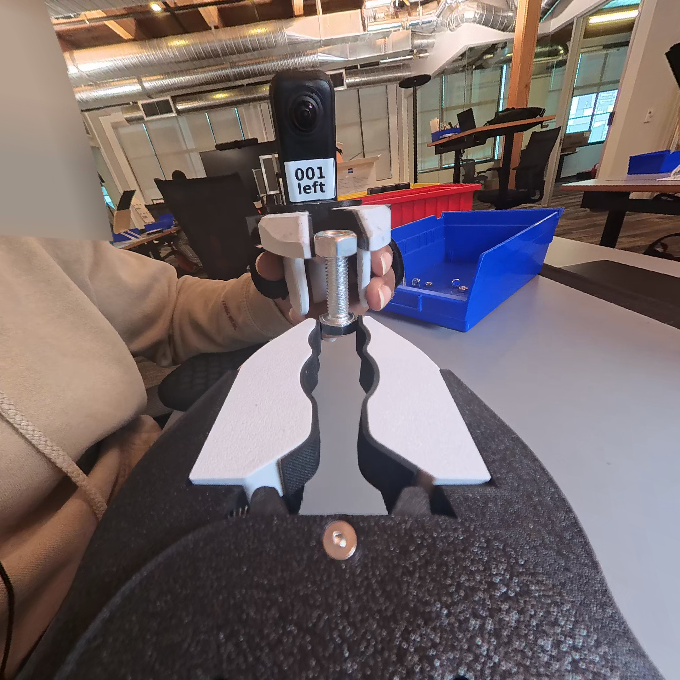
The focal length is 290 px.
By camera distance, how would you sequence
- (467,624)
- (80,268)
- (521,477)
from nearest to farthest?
(467,624) < (521,477) < (80,268)

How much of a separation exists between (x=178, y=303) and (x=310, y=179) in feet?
0.769

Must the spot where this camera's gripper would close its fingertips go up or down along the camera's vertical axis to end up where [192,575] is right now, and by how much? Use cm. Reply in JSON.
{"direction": "down", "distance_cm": 4.6}

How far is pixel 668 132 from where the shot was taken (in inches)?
142.19

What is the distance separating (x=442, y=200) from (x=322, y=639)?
2.901ft

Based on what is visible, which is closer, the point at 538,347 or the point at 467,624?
the point at 467,624

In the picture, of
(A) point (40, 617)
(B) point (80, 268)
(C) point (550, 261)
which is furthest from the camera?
(C) point (550, 261)

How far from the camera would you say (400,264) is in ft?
0.689

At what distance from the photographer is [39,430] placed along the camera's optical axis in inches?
7.10

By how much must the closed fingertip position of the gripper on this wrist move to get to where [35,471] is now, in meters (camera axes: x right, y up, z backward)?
(-0.186, -0.089, -0.030)

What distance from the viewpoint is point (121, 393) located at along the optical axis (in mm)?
249

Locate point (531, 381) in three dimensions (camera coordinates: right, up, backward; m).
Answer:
(0.184, -0.040, -0.274)

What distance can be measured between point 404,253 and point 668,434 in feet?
1.395

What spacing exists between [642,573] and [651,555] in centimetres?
1.3

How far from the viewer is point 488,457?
0.222 ft

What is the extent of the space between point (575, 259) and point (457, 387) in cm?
62.9

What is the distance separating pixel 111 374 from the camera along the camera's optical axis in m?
0.248

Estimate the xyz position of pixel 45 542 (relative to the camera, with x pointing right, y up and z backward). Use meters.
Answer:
(-0.170, -0.117, -0.164)

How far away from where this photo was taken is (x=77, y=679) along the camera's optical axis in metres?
0.036

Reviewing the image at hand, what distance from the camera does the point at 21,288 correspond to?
20.6 cm

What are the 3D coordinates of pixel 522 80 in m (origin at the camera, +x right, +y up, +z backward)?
(2.202, 3.135, -3.448)

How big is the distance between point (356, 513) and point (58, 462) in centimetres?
19.5

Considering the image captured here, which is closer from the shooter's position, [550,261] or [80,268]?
[80,268]

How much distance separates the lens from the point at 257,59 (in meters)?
4.493

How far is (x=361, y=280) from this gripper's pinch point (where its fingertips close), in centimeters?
3.1

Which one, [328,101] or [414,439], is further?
[328,101]

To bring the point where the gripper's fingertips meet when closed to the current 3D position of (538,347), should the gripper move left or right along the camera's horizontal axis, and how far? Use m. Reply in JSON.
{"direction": "right", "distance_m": 0.220}
